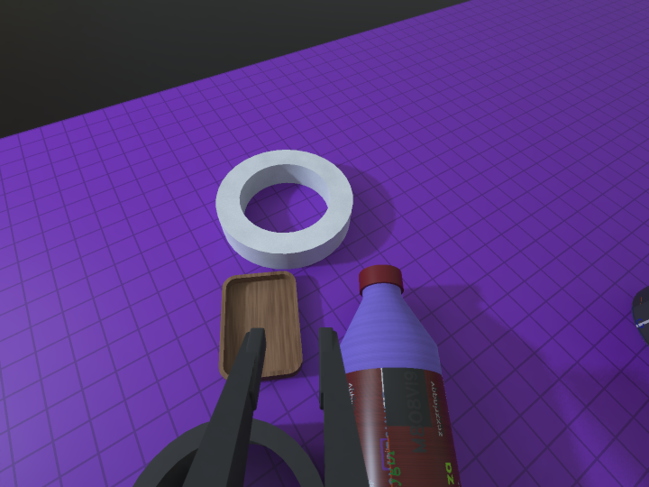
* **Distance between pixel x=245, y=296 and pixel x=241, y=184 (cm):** 9.7
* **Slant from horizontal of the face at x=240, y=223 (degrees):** 0
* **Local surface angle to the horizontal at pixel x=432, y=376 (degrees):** 37
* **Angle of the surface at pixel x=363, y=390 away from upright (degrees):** 51
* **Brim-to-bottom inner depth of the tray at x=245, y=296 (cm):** 0.8
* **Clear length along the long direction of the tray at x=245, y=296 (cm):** 7.0
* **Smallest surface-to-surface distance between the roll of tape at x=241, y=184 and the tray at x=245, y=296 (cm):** 0.7
